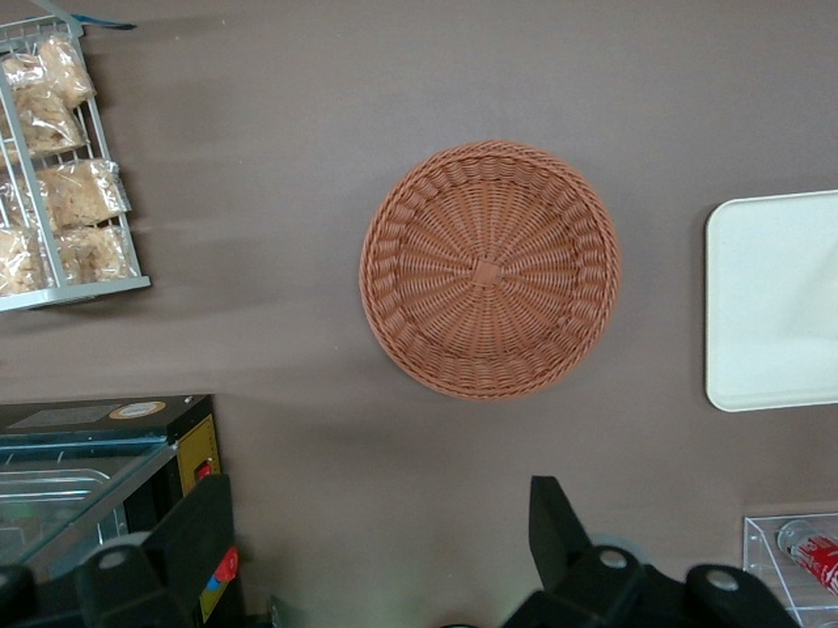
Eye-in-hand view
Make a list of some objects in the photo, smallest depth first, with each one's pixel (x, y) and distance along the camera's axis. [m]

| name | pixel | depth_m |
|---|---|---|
| gray wire basket | [20, 165] | 0.522 |
| plastic-wrapped bread | [18, 204] | 0.540 |
| plastic-wrapped bread | [21, 264] | 0.546 |
| plastic-wrapped bread | [66, 73] | 0.568 |
| plastic-wrapped bread | [49, 127] | 0.574 |
| plastic-wrapped bread | [84, 192] | 0.589 |
| plastic-wrapped bread | [101, 253] | 0.600 |
| brown wicker basket | [490, 270] | 0.617 |
| white rectangular tray | [771, 278] | 0.621 |
| clear acrylic tray | [805, 599] | 0.687 |

